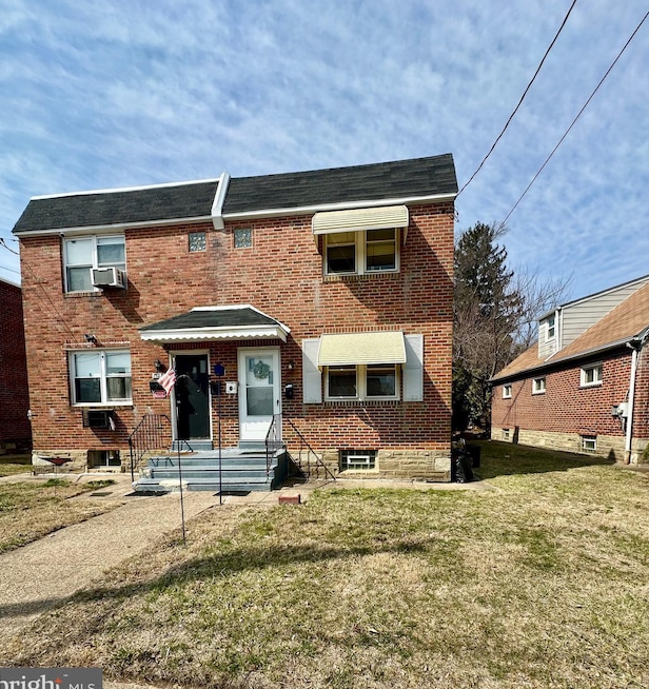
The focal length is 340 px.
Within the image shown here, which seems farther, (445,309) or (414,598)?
(445,309)

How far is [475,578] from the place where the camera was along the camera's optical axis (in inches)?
140

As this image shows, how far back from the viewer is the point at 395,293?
799 centimetres

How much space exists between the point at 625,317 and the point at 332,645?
13520 mm

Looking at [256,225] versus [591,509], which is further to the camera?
[256,225]

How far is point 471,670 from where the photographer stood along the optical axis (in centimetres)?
237

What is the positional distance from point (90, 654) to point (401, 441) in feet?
21.2

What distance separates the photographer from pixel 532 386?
1470 cm

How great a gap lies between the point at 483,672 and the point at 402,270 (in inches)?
273

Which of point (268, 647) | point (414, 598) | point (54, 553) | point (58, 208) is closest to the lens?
point (268, 647)

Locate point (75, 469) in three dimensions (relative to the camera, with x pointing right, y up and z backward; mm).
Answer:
(-6586, -3298, -8979)

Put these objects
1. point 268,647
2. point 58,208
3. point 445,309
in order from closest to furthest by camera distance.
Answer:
point 268,647 < point 445,309 < point 58,208

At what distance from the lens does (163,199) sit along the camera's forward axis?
906 centimetres

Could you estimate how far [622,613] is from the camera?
2992 millimetres

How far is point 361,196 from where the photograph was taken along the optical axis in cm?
816

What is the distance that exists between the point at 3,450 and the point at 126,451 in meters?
7.27

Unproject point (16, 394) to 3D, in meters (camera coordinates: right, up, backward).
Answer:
(-11.54, -1.87, -12.75)

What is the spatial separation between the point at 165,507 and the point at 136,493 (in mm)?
1517

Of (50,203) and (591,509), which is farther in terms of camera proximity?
(50,203)

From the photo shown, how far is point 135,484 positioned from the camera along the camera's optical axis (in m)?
7.31

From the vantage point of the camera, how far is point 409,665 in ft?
7.91

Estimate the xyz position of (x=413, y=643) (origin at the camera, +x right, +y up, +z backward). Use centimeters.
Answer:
(69, -232, -263)

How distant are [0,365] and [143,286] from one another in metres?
8.18
